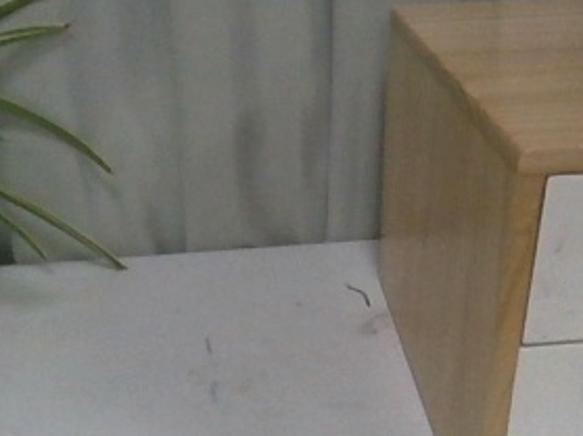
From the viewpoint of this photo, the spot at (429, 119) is 45.6 centimetres away.
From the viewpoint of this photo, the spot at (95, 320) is 59.0 centimetres away.
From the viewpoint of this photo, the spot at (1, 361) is 54.4 centimetres away.
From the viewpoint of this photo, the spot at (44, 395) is 51.3 centimetres away.
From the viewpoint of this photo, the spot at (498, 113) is 35.5 centimetres away.
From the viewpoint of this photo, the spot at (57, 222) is 62.1 centimetres away.
